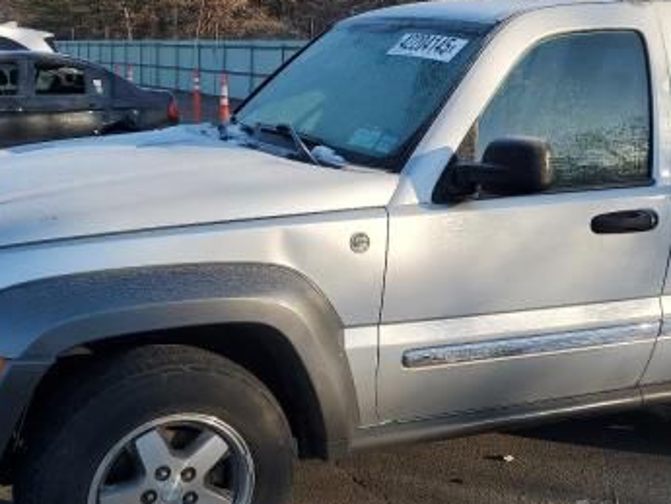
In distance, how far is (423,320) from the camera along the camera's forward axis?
3.36 m

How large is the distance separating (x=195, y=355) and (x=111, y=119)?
29.2 feet

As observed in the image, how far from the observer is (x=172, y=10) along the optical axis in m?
53.3

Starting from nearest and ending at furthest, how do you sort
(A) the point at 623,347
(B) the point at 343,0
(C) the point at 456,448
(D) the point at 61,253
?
1. (D) the point at 61,253
2. (A) the point at 623,347
3. (C) the point at 456,448
4. (B) the point at 343,0

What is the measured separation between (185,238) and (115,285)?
0.25 metres

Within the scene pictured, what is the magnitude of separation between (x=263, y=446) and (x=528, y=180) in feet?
3.86

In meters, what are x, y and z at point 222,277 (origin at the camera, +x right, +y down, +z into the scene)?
(-0.33, 0.08, 3.02)

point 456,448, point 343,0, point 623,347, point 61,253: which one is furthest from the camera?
point 343,0

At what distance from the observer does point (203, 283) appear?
2991 millimetres

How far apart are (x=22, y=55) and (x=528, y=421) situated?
29.9 feet

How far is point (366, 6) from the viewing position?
2946 cm

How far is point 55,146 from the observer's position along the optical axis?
13.4 ft

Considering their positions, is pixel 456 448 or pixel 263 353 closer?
pixel 263 353

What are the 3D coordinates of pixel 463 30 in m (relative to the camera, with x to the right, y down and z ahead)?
(0.46, -0.79, 3.66)

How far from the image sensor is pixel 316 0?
42.9m

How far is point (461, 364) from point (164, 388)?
1.04m

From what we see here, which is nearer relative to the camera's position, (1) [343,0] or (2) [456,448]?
(2) [456,448]

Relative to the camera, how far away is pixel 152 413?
9.76 feet

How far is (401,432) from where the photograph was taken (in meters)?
3.42

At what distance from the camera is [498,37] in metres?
3.54

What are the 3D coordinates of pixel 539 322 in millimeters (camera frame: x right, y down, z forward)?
(718, 246, 3547)

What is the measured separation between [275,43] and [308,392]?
2305 cm

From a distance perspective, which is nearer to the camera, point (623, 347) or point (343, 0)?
point (623, 347)
